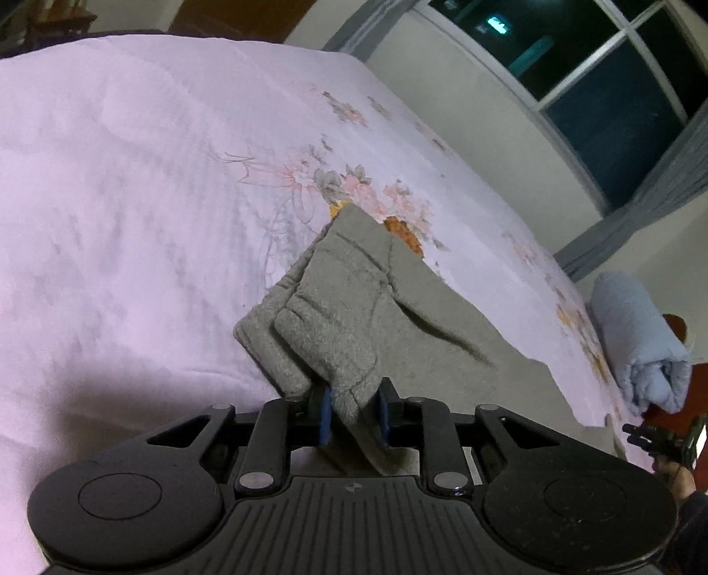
Distance of point (x=99, y=254) from the lens in centimetres? Leave out the unit.
Answer:
11.8
Please determine how far apart point (x=132, y=292) and point (x=323, y=26) are. In centimetres, please. Leave out the unit.
Answer:
172.1
Estimate the distance from the camera to point (x=429, y=172). In centimetres, please. Leave out the unit.
Answer:
57.2
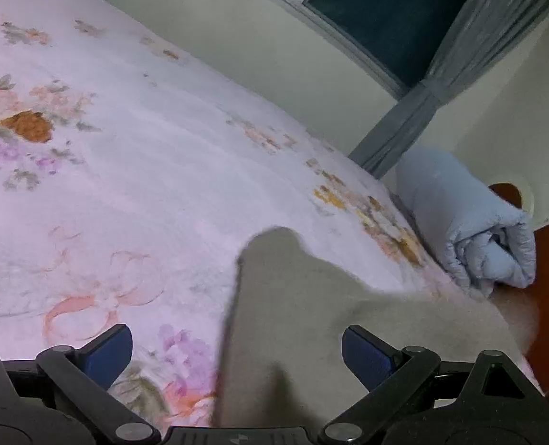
Distance of point (x=430, y=151) from the lens in centimetres? Leave out the unit.
Answer:
129.3
Please determine how far apart point (x=70, y=116) and point (x=414, y=56) are. In centimetres, please. Leave out the unit.
Answer:
185.9
Estimate the distance from the camera to point (x=143, y=2). In centimetres, please. Leave out the unit.
Answer:
128.8
